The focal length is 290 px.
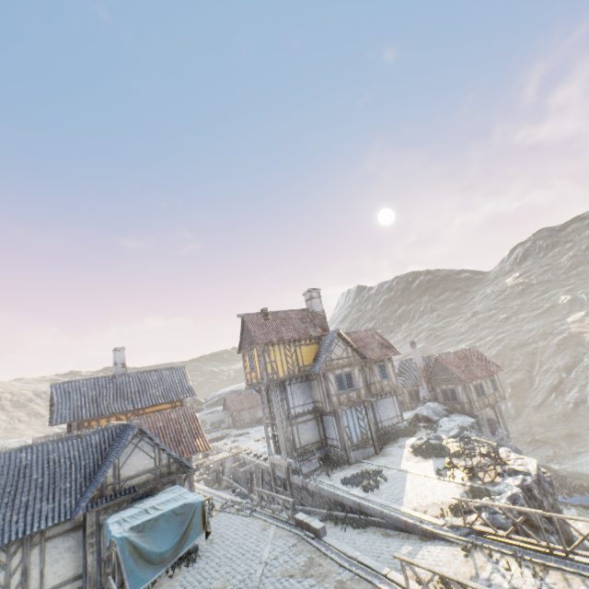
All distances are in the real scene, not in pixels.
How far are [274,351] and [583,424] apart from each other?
44.2 metres

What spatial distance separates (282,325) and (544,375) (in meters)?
51.3

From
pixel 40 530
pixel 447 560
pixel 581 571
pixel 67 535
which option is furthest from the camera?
pixel 67 535

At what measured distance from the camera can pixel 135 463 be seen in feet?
46.6

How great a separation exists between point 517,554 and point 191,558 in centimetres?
1310

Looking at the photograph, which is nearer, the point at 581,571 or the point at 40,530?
the point at 581,571

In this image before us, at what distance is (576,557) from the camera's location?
9094 millimetres

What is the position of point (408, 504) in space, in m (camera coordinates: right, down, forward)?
(5.61, 10.37, 14.52)

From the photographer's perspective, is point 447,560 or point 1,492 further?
point 1,492

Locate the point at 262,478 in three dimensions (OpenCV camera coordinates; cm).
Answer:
(-286, 1652, 2650)

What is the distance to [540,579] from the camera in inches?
340

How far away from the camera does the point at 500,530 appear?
11.4 m

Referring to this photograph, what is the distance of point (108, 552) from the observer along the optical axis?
12.0m

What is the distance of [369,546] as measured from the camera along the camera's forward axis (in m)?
13.1

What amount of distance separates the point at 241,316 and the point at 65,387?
47.0ft

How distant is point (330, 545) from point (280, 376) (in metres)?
12.1

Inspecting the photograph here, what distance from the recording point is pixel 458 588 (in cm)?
766

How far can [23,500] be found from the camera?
12.1m

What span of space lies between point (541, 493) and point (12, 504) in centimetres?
2315

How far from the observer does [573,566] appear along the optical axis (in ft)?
28.9

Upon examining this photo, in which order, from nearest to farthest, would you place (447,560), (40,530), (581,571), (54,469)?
(581,571)
(447,560)
(40,530)
(54,469)

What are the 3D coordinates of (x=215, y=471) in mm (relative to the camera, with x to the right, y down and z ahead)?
(-8917, 20077, 33375)

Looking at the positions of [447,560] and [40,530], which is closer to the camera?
[447,560]
